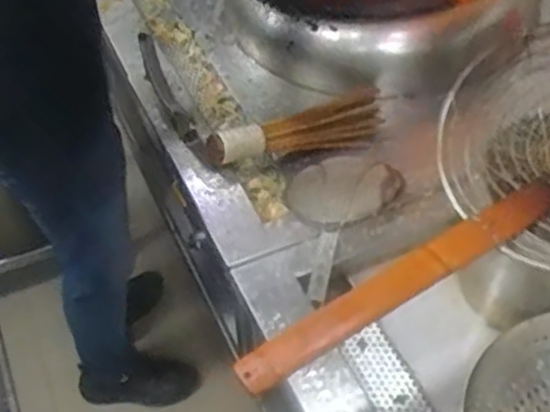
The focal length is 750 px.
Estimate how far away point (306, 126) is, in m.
1.144
